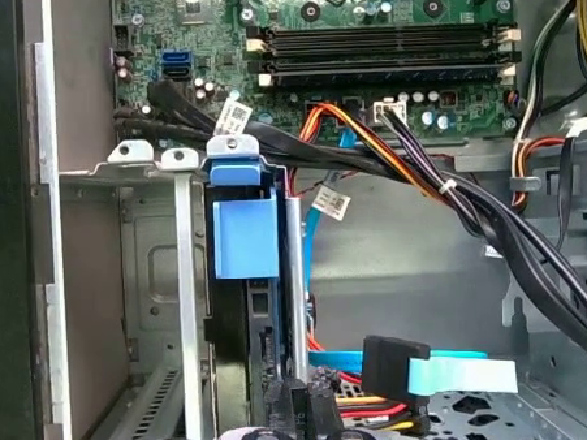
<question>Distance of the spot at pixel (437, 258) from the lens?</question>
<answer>approx. 33.7 cm</answer>
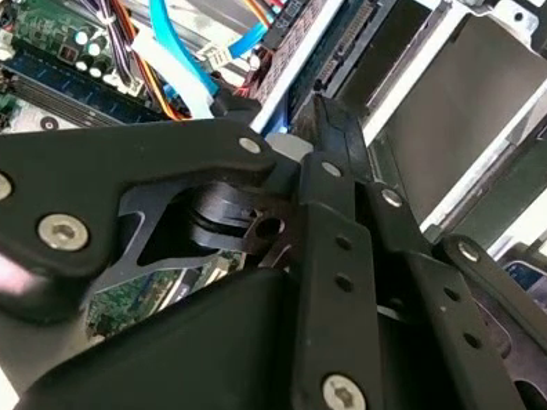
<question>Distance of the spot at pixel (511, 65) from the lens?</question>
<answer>approx. 24.4 cm</answer>
